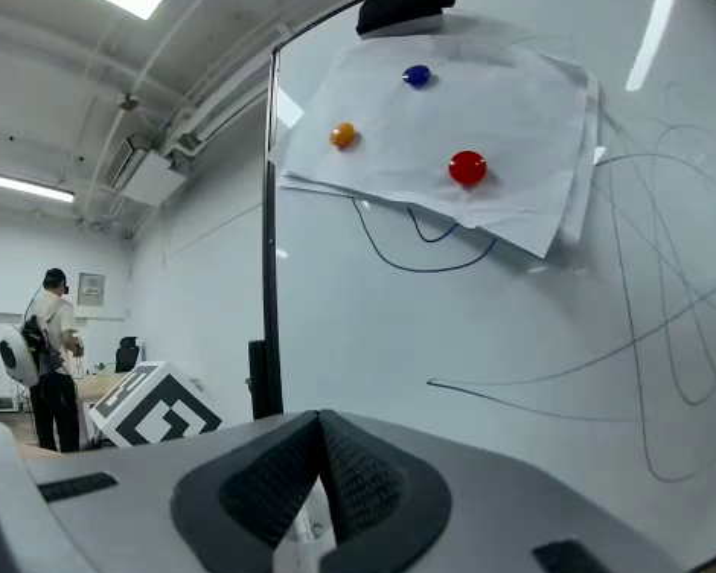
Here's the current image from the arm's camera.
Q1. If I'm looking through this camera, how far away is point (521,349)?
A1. The camera's distance to point (521,349) comes out to 149 mm.

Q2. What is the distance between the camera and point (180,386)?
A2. The depth of point (180,386) is 118 mm.

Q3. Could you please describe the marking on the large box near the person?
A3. The box has bold black-and-white geometric markings that look like square marker codes.

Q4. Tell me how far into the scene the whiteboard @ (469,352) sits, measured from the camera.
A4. The camera sees the whiteboard @ (469,352) at a depth of 163 mm.

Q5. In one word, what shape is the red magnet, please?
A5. Round

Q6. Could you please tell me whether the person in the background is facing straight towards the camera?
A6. No, the person is turned away from the camera.

